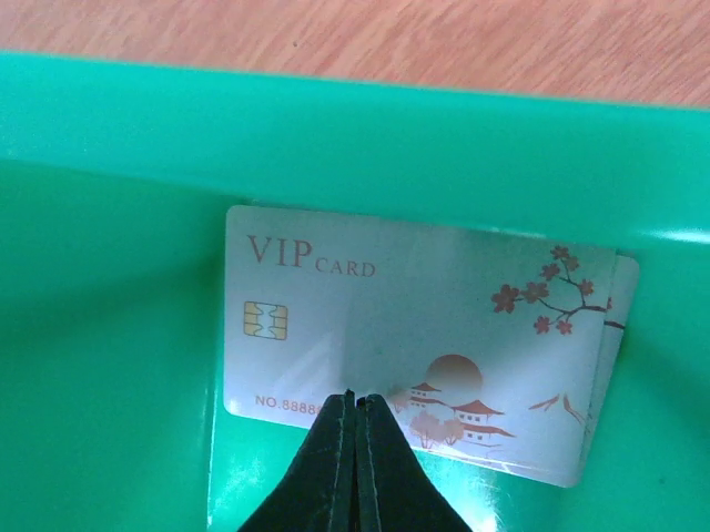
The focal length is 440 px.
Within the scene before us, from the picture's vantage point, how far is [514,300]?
9.5 cm

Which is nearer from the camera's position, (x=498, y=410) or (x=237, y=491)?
(x=498, y=410)

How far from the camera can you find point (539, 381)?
0.318 ft

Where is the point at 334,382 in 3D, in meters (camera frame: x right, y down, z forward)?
(-0.004, 0.029, 0.105)

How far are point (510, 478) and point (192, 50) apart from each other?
0.460ft

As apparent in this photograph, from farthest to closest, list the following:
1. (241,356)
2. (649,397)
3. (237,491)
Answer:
(237,491) > (241,356) > (649,397)

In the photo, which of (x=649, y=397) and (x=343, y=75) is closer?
(x=649, y=397)

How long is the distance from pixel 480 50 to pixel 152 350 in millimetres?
104

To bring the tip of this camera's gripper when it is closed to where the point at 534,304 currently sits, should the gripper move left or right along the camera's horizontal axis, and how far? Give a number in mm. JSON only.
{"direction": "right", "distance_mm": 39}

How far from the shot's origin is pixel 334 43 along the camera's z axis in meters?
0.110

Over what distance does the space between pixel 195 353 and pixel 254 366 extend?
0.66 inches

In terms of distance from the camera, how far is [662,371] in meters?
0.085

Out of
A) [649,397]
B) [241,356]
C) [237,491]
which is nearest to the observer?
[649,397]

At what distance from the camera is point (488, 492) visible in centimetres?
11.2

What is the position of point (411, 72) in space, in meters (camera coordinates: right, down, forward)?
(0.015, -0.047, 0.107)

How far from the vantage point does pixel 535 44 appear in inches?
3.94

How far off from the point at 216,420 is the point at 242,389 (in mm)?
23

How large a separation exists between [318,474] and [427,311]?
0.155 feet

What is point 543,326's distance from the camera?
95mm

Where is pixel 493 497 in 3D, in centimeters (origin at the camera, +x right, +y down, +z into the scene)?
(3.6, 6.1, 11.2)

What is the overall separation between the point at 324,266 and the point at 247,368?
0.033m

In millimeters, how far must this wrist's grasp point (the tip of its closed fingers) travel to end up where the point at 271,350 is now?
26

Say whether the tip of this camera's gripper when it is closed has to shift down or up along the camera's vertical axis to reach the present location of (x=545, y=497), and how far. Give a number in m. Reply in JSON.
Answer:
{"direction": "down", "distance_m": 0.025}

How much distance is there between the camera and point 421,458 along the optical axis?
0.112 metres

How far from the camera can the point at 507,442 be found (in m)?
0.100

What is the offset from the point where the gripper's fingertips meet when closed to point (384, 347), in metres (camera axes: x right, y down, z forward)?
(0.007, -0.014, 0.006)

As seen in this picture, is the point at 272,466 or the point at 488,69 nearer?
the point at 488,69
